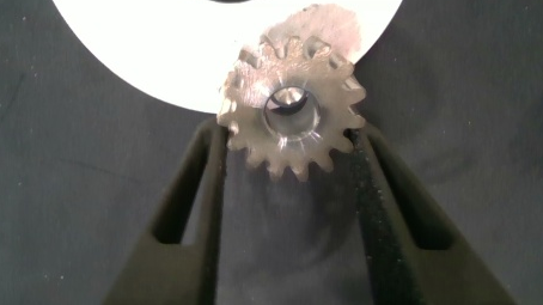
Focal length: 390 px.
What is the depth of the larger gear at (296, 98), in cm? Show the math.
Real size ≈ 3.9 cm
Opposite edges: (266, 160), (324, 44)
Apparent size = √((324 − 266)² + (160 − 44)²) = 130 px
Distance = focal length × real size ÷ apparent size = 390 × 3.9 ÷ 130 = 11.7 cm
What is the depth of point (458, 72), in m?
0.17
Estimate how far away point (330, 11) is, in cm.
15.1
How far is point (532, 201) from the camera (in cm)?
20.2
